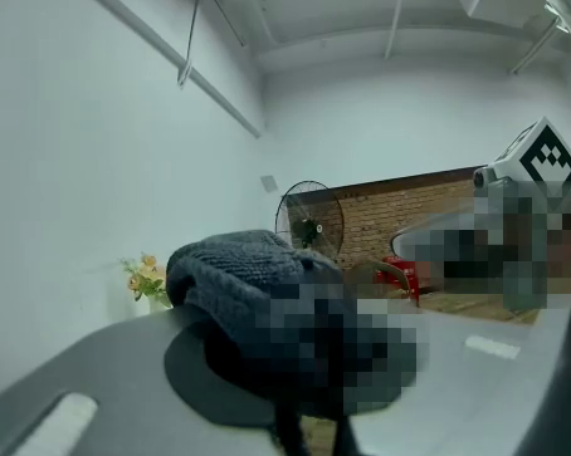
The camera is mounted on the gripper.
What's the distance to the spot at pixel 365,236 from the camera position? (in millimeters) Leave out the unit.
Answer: 2097
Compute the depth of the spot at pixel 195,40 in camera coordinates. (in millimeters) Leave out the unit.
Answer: 790
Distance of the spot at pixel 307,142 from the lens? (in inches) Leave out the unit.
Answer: 76.2
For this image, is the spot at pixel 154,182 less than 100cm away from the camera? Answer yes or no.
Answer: yes
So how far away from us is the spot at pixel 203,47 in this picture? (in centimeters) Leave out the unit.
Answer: 87.2
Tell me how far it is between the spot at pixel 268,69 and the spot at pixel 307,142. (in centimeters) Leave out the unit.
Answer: 113.5
